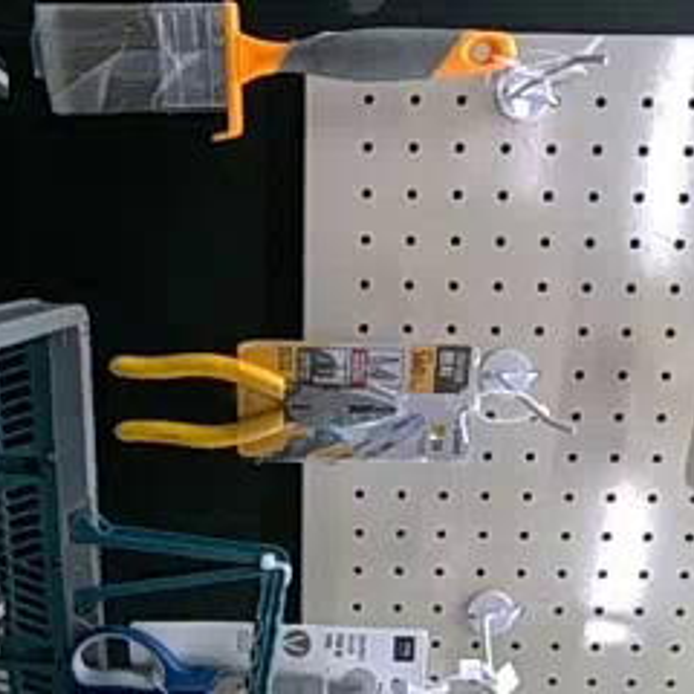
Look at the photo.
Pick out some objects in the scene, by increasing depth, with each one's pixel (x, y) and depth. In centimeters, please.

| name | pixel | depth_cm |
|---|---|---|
| yellow handled pliers | [316, 409] | 35.3 |
| white pegboard hook | [527, 91] | 39.2 |
| white pegboard hook | [510, 374] | 42.0 |
| white pegboard hook | [493, 614] | 45.1 |

